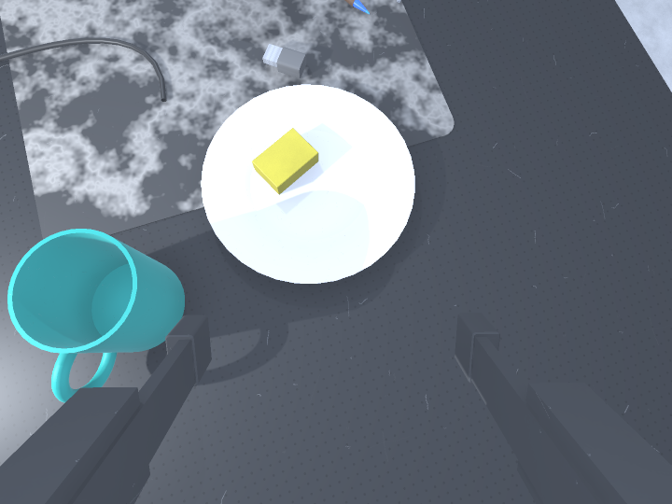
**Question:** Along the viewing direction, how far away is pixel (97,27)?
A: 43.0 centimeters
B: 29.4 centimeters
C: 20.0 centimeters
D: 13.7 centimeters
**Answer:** A

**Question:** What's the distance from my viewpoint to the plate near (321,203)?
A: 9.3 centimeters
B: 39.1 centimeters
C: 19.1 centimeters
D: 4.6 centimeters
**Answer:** B

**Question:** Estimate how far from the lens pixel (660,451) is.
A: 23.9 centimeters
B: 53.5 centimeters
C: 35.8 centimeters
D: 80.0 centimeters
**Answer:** C

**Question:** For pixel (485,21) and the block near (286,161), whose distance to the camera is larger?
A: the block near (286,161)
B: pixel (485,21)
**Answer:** B

